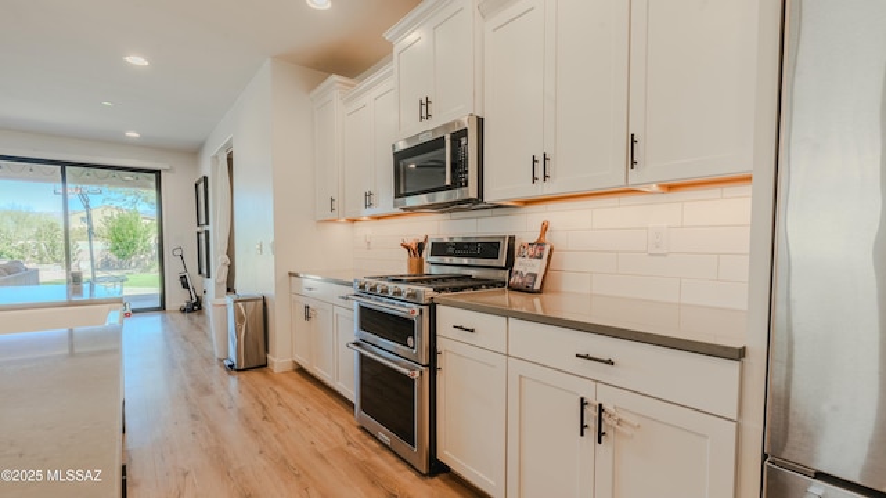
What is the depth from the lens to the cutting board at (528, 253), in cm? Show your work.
Opposite edges: (544, 220), (527, 292)
Real size across the view ≈ 37.9 cm
Apparent size = √((544 - 527)² + (292 - 220)²) = 74 px
Focal length ≈ 400 px
Distance from the camera = focal length · real size / apparent size = 400 · 37.9 / 74 = 204.9 cm
